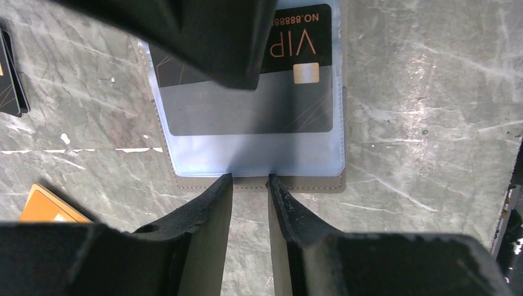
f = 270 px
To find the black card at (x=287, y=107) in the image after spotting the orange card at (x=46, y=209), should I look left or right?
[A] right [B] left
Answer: A
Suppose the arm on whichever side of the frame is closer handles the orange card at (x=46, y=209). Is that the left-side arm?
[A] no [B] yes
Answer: B
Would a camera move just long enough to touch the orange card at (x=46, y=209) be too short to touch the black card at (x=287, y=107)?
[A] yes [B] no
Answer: B
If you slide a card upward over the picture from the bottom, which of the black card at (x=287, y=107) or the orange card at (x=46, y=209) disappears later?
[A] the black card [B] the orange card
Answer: A
